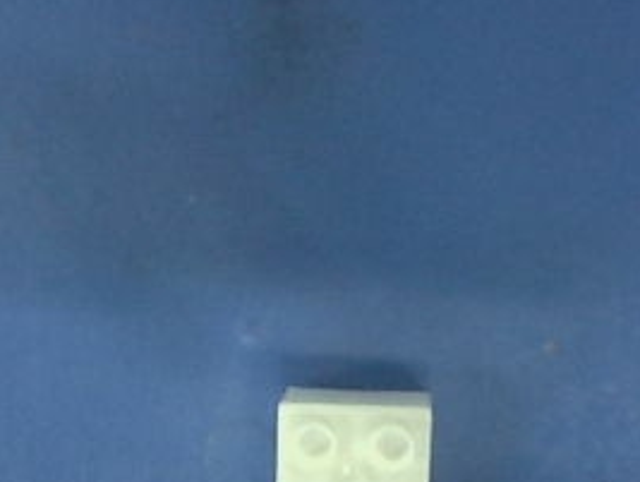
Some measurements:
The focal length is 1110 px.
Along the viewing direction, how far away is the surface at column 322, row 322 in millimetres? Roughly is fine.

About 244 mm.

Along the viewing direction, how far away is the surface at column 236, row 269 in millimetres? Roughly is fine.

About 245 mm.

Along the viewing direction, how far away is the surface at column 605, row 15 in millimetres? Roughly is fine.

About 235 mm.

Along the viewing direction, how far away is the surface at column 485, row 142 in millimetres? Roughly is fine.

About 239 mm.

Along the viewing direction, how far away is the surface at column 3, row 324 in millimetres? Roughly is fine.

About 251 mm.

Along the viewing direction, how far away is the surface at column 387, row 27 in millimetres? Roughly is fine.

About 240 mm.

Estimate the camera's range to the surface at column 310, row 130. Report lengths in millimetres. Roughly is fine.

It's about 242 mm away.

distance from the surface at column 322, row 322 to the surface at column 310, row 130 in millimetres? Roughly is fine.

Looks like 42 mm.

